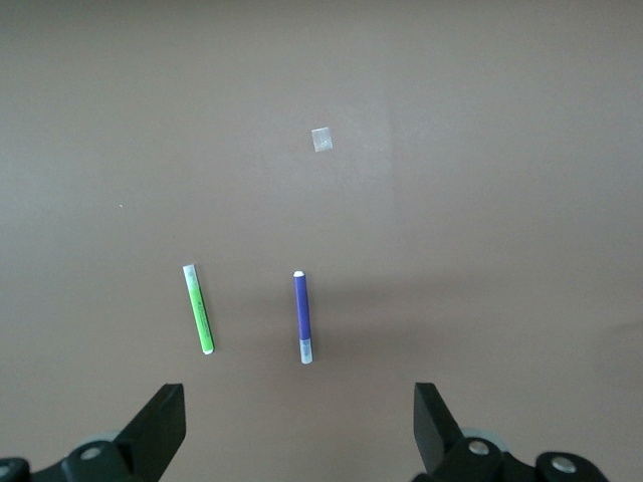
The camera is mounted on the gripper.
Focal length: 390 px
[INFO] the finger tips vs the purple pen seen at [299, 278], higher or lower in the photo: lower
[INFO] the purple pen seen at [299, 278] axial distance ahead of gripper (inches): 15.0
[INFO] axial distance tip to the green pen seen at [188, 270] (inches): 15.4
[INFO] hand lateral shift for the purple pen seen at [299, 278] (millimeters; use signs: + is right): -25
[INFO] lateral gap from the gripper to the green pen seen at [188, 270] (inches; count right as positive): -7.3
